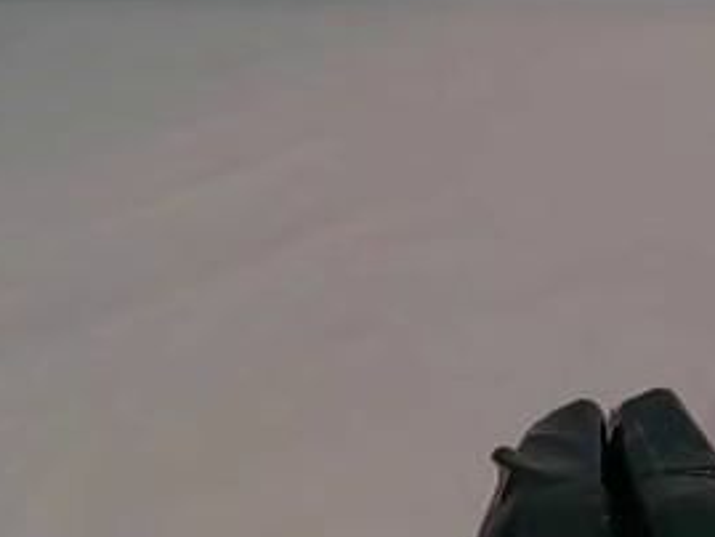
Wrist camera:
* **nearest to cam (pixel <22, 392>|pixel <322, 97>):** pixel <22, 392>
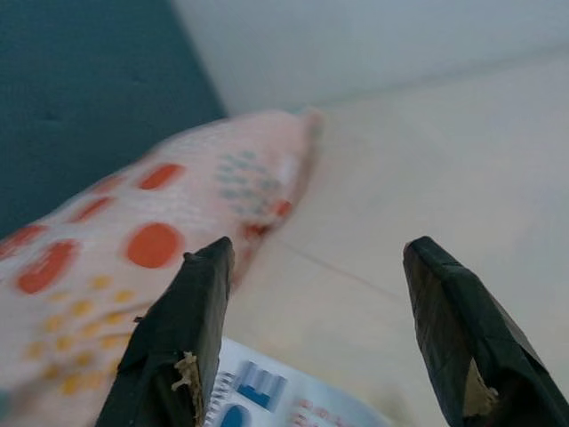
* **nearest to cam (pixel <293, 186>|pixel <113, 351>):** pixel <113, 351>
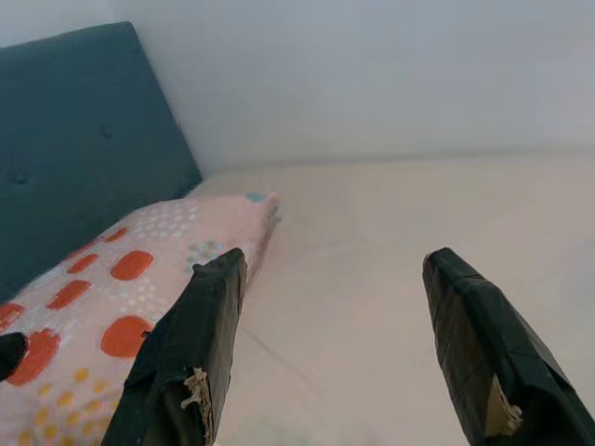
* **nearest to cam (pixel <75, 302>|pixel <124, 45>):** pixel <75, 302>
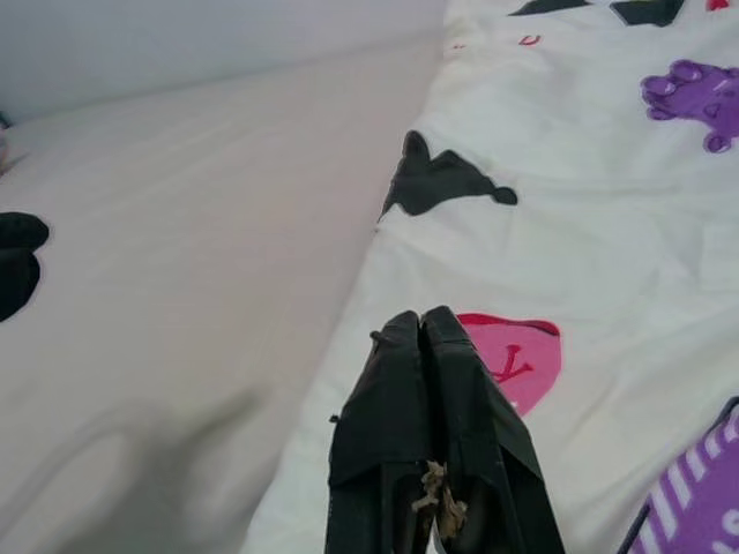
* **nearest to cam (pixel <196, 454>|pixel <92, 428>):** pixel <196, 454>
